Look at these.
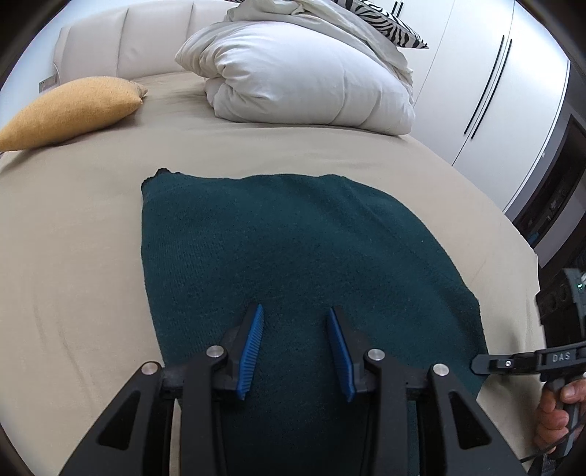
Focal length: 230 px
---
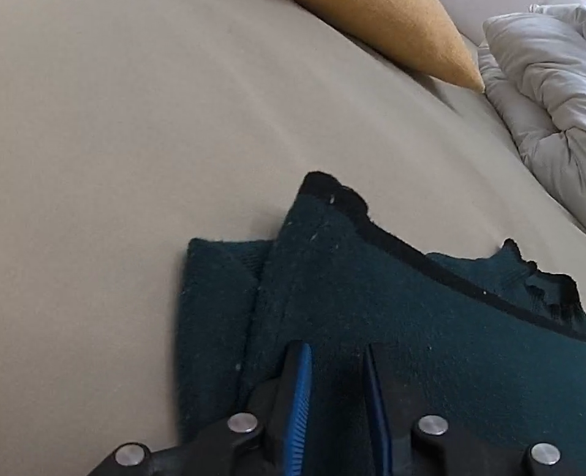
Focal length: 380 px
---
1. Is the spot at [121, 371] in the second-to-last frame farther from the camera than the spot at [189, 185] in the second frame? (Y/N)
N.
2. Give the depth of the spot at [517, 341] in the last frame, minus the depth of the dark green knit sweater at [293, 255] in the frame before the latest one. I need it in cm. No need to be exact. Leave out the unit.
4
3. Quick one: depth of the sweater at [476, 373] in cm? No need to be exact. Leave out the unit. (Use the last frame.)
15
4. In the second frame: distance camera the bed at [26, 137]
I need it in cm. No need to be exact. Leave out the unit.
12
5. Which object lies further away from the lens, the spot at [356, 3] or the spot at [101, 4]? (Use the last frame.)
spot at [356, 3]
